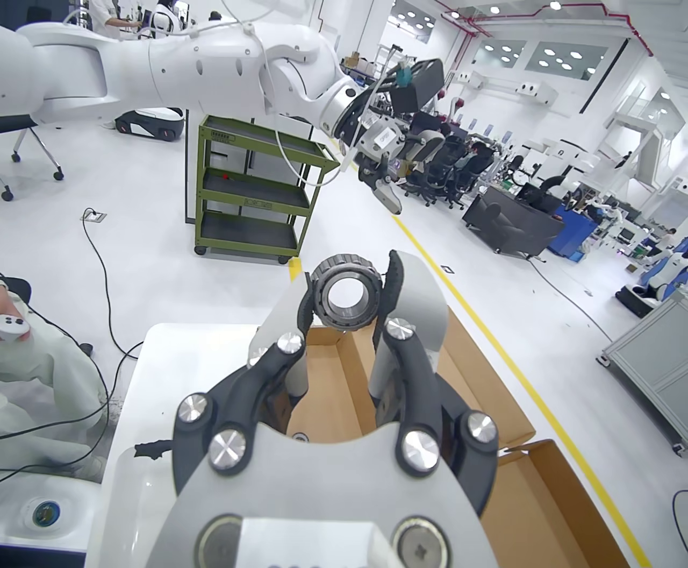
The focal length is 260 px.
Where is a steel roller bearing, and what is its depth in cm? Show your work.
Location: (340, 267)
Endpoints: (346, 254), (346, 330)
Apparent size = 330 - 254 = 76 px
Actual size ≈ 3.8 cm
Depth = focal length · actual size / apparent size = 260 · 3.8 / 76 = 13.0 cm
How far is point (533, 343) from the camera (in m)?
2.000
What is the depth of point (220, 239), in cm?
154.4
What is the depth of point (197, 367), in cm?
51.6
